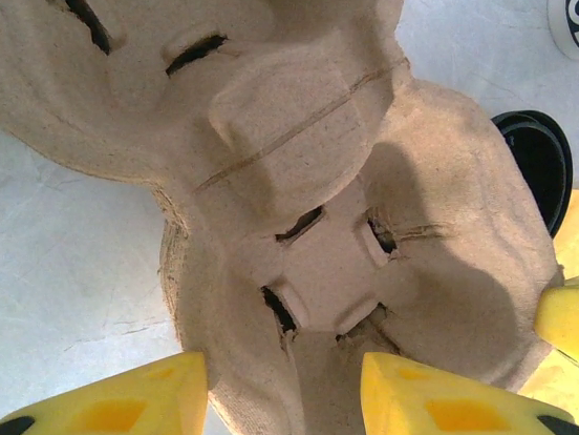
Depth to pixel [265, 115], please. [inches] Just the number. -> 3.7
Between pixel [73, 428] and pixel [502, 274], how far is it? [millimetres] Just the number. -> 122
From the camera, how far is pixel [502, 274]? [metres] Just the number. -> 0.130
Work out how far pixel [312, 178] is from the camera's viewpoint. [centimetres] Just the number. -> 10.0
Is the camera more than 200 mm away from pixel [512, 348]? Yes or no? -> no
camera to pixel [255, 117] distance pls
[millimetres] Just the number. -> 94
